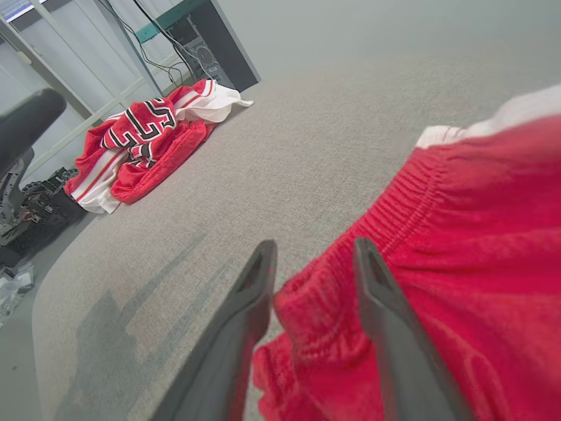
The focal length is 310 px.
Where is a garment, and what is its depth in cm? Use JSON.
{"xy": [146, 139], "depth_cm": 37.8}
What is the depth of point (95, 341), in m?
0.22
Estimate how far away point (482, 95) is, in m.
0.20
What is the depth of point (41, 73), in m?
1.89
